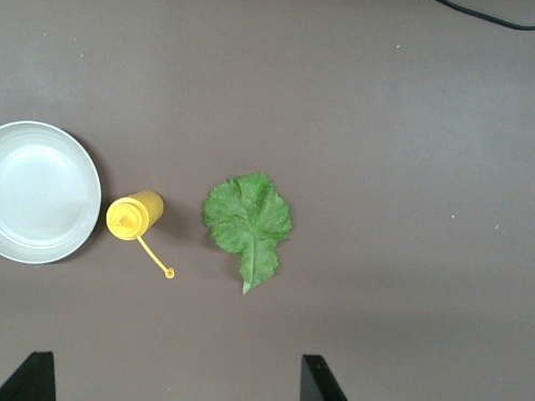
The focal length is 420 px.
If this photo were mirrored left-to-right, would the green lettuce leaf appear on the left or right of the yellow squeeze bottle at pixel <133, 214>?
left

If you reflected this image in a mirror held along its side edge, would the reflection show the green lettuce leaf to the left or right of the yellow squeeze bottle at pixel <133, 214>?
left

